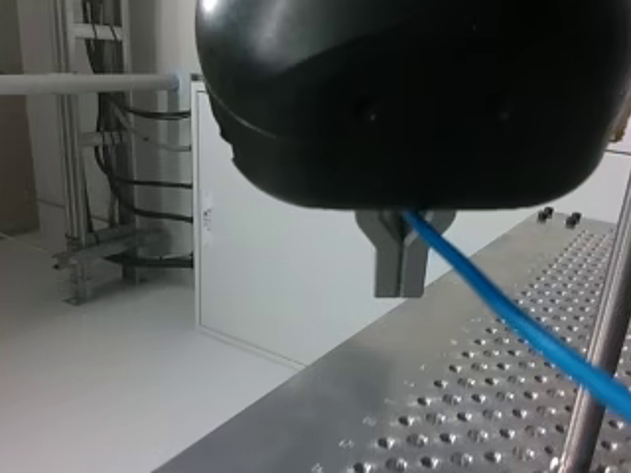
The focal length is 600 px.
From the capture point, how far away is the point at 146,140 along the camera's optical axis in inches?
76.16

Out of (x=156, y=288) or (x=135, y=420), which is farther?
(x=156, y=288)

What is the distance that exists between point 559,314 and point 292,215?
1.10 m

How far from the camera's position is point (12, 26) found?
2262 mm

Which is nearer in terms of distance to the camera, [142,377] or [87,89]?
[142,377]

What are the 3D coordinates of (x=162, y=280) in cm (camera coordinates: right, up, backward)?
(-52.7, -15.4, -211.1)

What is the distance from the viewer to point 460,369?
0.31 m

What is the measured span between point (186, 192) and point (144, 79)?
0.36m

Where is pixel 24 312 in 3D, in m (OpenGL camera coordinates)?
(-0.852, -0.224, -1.820)

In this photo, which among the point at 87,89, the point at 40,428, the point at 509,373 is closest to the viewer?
the point at 509,373

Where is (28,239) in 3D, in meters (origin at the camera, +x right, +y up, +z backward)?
(-1.113, -0.013, -2.421)

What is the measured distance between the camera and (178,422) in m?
1.33

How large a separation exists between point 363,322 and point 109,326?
0.78 m

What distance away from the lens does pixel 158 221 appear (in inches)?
80.43

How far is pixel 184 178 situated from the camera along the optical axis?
6.426ft

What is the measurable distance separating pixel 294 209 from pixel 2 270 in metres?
1.21

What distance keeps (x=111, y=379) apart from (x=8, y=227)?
1.21m

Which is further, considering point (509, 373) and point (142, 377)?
point (142, 377)

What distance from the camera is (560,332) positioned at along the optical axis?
365 mm

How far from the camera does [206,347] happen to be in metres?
1.64

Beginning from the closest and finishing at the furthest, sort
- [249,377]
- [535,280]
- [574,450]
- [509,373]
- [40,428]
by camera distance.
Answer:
[574,450] < [509,373] < [535,280] < [40,428] < [249,377]

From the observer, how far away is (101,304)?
1888 millimetres

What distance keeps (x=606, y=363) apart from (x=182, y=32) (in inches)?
72.88
